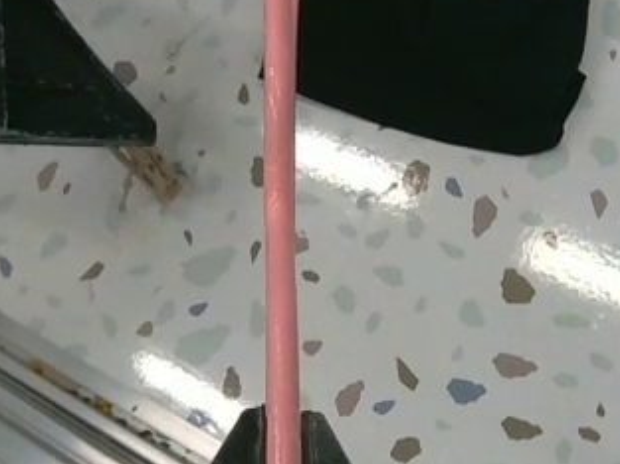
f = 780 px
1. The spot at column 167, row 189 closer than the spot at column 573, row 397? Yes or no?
no
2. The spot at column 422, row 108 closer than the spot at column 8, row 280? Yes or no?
yes
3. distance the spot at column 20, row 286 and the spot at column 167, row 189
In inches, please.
4.5
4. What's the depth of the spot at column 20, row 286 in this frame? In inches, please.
19.0
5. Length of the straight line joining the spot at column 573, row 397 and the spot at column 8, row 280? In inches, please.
13.4
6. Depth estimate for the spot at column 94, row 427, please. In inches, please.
17.5
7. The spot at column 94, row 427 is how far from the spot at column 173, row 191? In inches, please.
5.7
